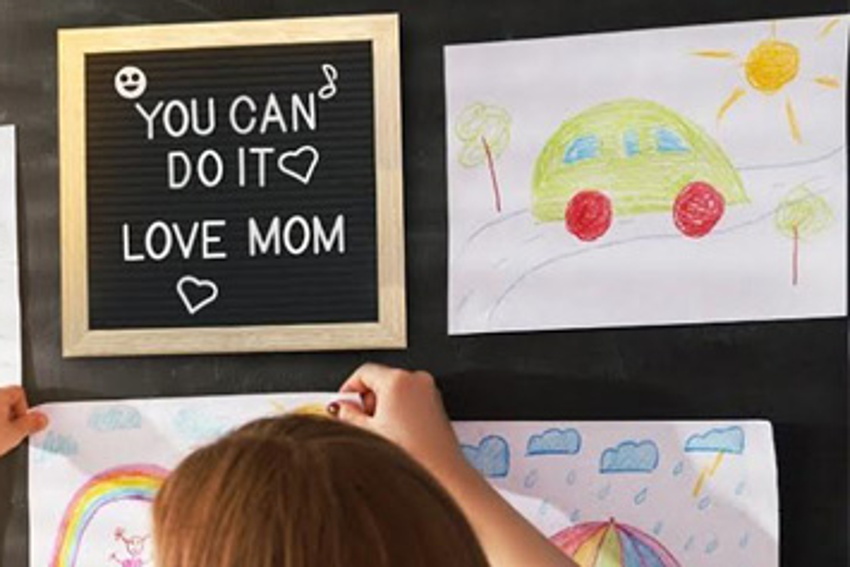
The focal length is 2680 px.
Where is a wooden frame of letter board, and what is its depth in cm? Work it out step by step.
Location: (235, 333)
Edges: (63, 199), (401, 178)
Apparent size = sqrt((401 - 63)^2 + (199 - 178)^2) = 339 px
Actual size: about 25.4 cm
Depth = focal length * actual size / apparent size = 2680 * 25.4 / 339 = 200.8 cm
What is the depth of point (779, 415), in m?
1.901
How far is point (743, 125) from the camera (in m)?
1.896
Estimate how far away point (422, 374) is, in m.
1.968
